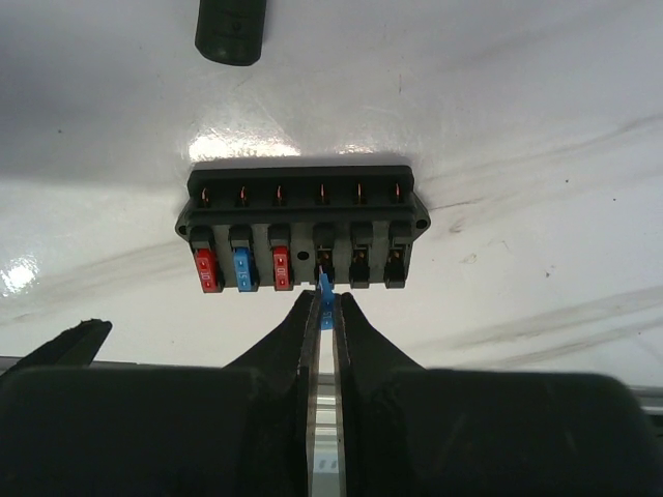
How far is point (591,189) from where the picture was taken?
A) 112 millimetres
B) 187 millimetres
B

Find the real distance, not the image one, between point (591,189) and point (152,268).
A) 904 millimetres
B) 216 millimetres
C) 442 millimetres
B

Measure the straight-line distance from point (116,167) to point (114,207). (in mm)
22 millimetres

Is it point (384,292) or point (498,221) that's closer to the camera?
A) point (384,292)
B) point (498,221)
B

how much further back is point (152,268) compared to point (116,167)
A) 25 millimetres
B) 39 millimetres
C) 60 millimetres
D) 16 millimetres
B

